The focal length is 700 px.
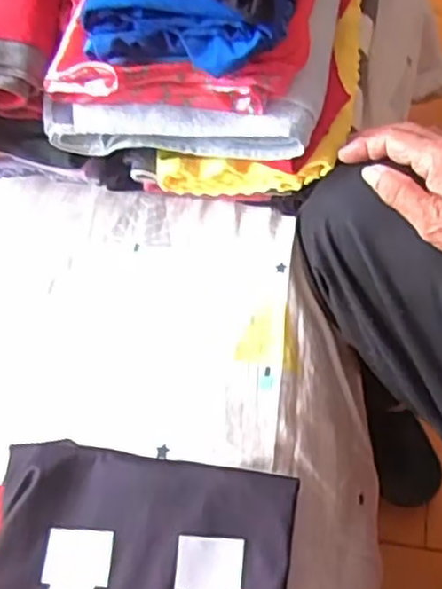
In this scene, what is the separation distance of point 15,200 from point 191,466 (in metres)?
0.293

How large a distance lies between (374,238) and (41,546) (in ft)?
1.025

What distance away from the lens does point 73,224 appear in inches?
24.12

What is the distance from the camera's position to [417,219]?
0.467 meters

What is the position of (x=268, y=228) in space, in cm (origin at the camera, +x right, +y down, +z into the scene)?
(4.1, -5.7, 59.5)

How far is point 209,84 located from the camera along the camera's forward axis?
50.5 centimetres

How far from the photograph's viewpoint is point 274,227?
594 mm

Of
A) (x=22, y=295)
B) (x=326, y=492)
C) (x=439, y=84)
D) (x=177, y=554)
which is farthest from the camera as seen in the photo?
(x=439, y=84)

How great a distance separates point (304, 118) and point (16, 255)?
0.271 meters

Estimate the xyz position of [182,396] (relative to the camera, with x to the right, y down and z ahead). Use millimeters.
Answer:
(-28, 77, 532)

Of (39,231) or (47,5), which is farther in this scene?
(39,231)

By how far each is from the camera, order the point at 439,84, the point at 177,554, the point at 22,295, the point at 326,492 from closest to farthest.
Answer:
the point at 177,554
the point at 326,492
the point at 22,295
the point at 439,84

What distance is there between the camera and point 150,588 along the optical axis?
0.468m

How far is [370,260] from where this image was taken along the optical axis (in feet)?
1.641

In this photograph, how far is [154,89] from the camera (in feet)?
1.673

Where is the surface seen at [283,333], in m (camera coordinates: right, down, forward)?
(0.050, 0.031, 0.550)

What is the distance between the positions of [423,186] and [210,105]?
0.549ft

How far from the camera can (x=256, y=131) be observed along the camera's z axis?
51.1 centimetres

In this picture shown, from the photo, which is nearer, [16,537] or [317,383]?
[16,537]

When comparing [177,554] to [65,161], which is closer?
[177,554]

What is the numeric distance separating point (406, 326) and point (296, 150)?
15.3 centimetres

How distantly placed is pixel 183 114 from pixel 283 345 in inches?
7.58

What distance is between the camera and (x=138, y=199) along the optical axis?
2.039ft
